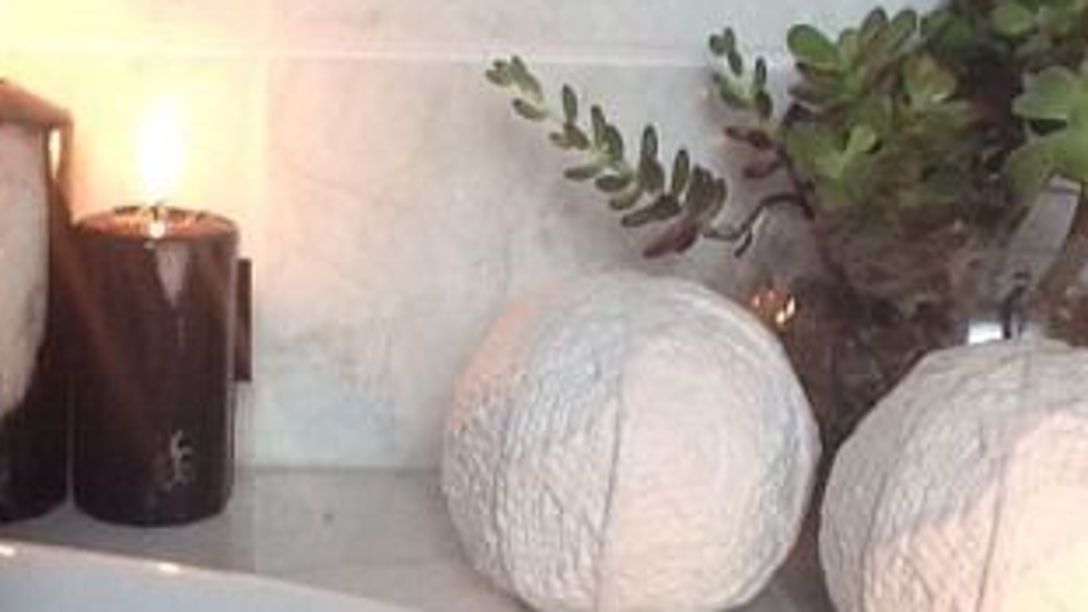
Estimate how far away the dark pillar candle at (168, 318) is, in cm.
117.6
